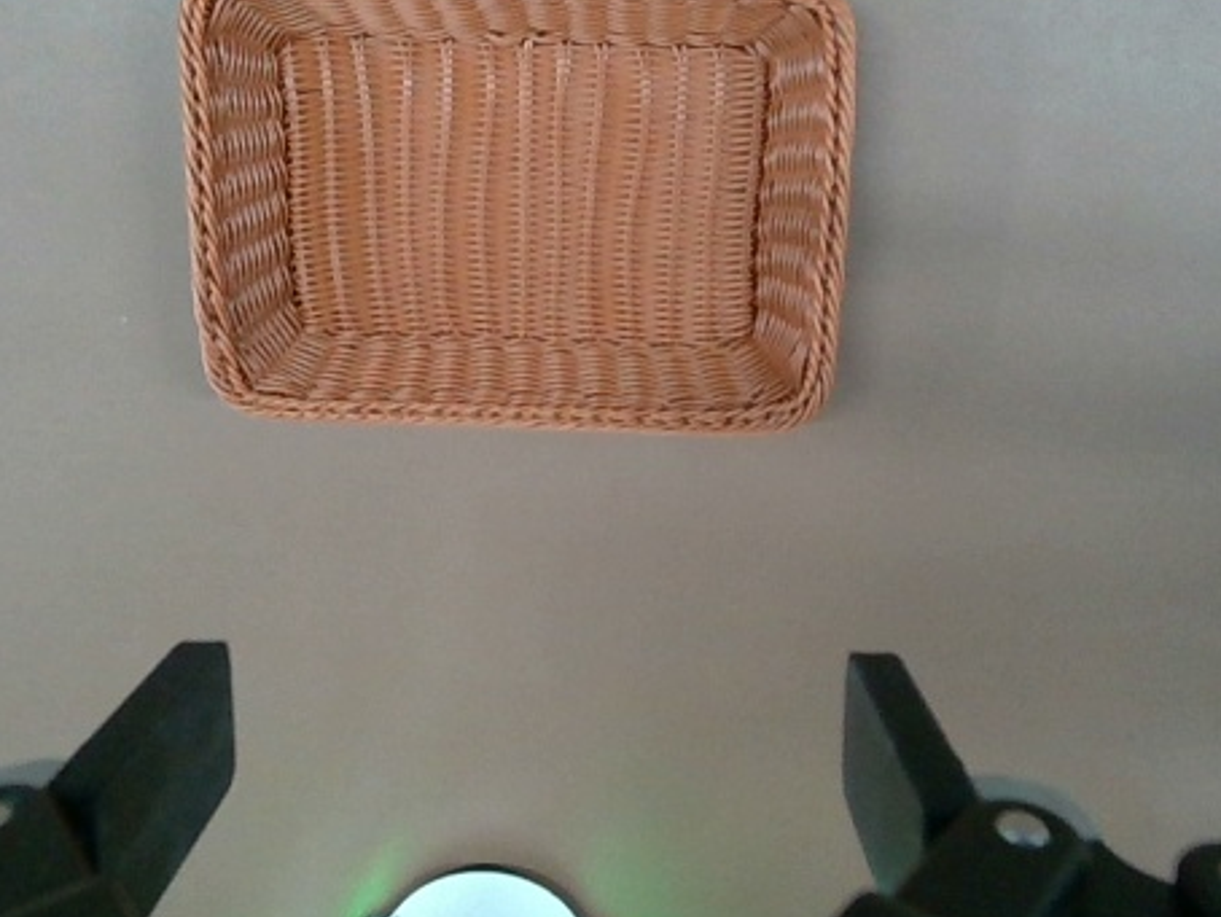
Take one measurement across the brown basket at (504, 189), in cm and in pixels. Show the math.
Real size ≈ 34.4 cm
Edge pixels: (190, 182), (846, 202)
Size in pixels = √((846 − 190)² + (202 − 182)²) = 656 px
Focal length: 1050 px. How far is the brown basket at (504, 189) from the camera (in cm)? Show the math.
Distance from the camera = focal length × real size ÷ size in pixels = 1050 × 34.4 ÷ 656 = 55.1 cm
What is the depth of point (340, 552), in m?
0.657
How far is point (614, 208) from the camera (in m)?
0.607
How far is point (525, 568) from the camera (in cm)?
66.1
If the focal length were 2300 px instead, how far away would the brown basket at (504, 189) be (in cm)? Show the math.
Distance from the camera = focal length × real size ÷ size in pixels = 2300 × 34.4 ÷ 656 = 120.6 cm
